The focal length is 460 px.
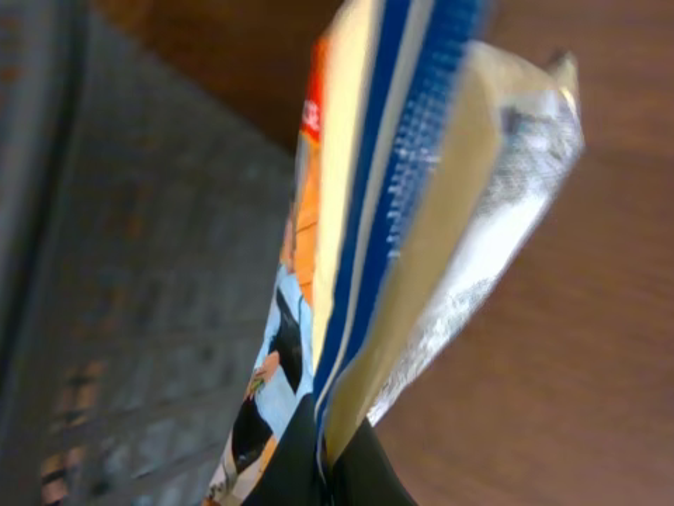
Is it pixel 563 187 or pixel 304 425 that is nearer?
pixel 304 425

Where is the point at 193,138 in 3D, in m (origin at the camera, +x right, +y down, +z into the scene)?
(-0.067, -0.053, 0.210)

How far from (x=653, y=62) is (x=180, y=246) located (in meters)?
0.32

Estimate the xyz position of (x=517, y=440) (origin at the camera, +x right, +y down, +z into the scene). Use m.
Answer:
(0.125, 0.130, 0.316)

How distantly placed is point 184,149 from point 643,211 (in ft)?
0.93

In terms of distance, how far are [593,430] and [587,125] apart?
20.5cm

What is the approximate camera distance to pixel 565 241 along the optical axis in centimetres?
31.5

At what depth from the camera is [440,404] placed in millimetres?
345

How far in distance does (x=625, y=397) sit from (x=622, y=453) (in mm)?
35

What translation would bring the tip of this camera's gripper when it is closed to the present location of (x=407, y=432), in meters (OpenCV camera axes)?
(0.057, 0.106, 0.260)

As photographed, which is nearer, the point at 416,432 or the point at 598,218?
the point at 598,218

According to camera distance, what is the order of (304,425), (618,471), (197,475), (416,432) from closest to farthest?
(304,425)
(197,475)
(618,471)
(416,432)

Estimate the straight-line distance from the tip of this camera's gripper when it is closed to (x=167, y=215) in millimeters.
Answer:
141

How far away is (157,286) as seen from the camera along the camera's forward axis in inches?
8.13

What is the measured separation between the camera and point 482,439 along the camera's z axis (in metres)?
0.33

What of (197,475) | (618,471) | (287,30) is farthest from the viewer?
(287,30)

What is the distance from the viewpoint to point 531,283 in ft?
1.06

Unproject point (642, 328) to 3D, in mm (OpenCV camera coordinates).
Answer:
(193, 48, 287)

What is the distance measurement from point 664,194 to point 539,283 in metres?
0.09

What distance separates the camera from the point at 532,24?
34.1cm

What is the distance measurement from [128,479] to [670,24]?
0.42 m

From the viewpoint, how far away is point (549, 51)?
334 millimetres

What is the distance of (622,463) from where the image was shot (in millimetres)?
284

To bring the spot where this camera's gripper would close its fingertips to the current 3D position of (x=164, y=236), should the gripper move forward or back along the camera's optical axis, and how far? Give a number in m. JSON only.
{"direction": "forward", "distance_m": 0.109}

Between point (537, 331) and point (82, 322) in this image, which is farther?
point (537, 331)

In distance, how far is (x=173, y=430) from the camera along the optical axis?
23.3 centimetres

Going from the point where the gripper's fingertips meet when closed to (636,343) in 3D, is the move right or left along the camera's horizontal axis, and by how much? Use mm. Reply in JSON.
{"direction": "right", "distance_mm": 192}
